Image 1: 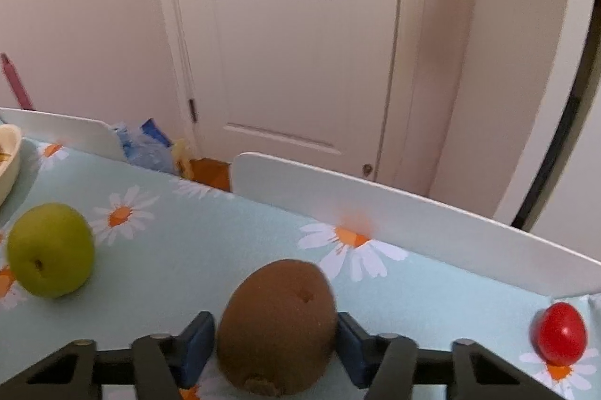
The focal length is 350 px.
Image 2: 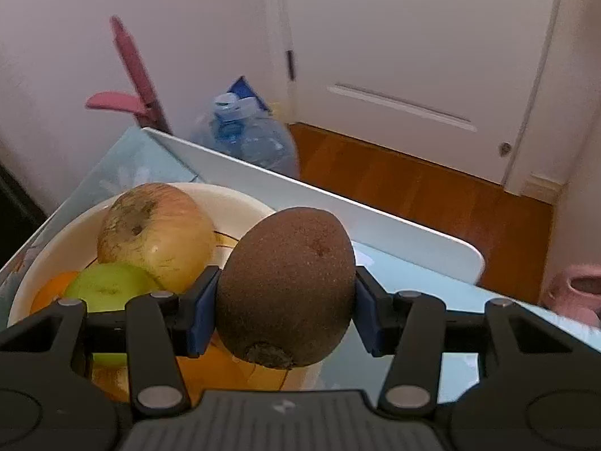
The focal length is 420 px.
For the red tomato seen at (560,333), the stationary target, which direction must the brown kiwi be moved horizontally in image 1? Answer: Right.
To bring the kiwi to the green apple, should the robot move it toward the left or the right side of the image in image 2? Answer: Left.
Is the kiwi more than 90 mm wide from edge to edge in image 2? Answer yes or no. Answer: No.
